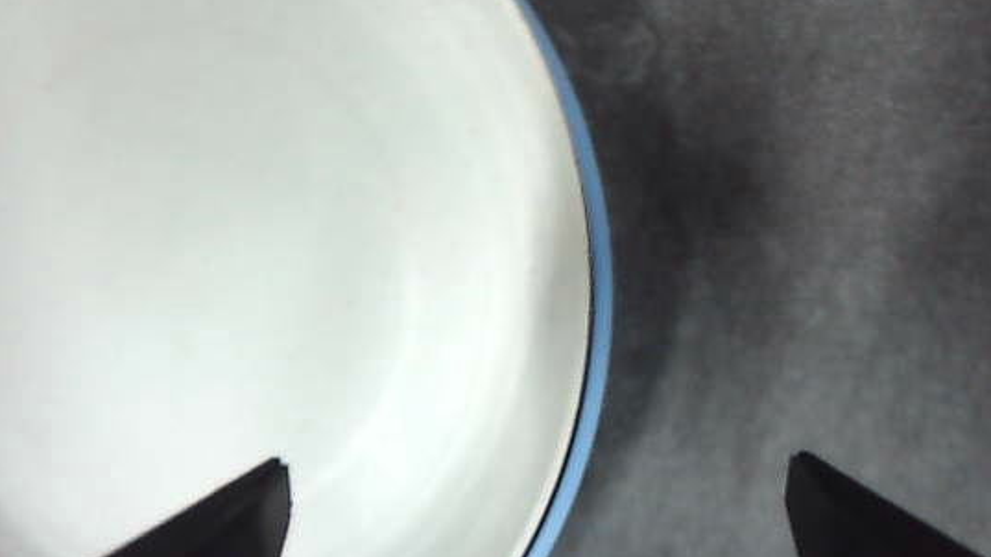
Q: In the photo, does the white plate at <248, 213> appear to the left of the hand?
a: Yes
b: No
A: a
Q: i need the depth for the white plate at <248, 213>
a: 19 centimetres
b: 45 centimetres
c: 30 centimetres
A: a
Q: need the TCP aimed at the white plate at <248, 213>, camera frame up or down?
a: up
b: down
A: a
